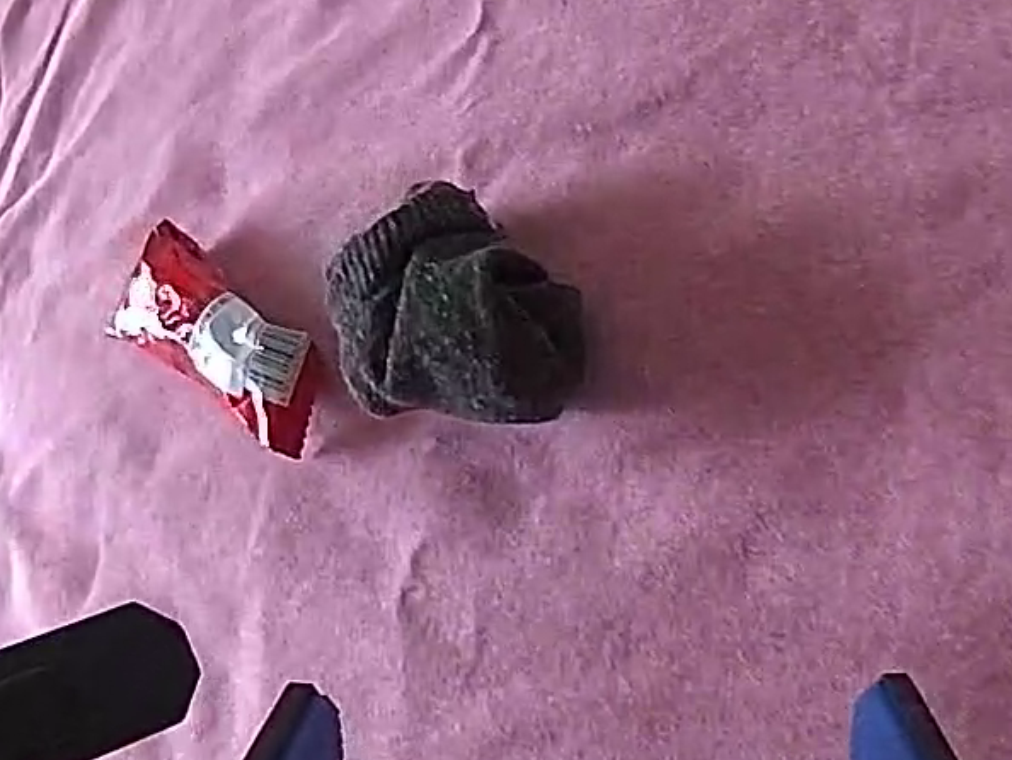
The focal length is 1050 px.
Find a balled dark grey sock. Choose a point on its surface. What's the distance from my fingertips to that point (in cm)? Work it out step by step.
Where the fingertips would meet: at (601, 724), depth ≈ 12.9 cm
Balled dark grey sock: at (462, 324), depth ≈ 24.3 cm
Ahead = object depth − fingertip depth = 24.3 − 12.9 = 11.4 cm
Right of the fingertips ≈ -3.2 cm
Down from the fingertips ≈ -6.2 cm
Total distance = √(ahead² + right² + down²) = √(11.4² + (-3.2)² + (-6.2)²) = 13.4 cm
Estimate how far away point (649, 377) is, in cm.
27.0
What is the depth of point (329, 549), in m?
0.304
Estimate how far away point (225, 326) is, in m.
0.312
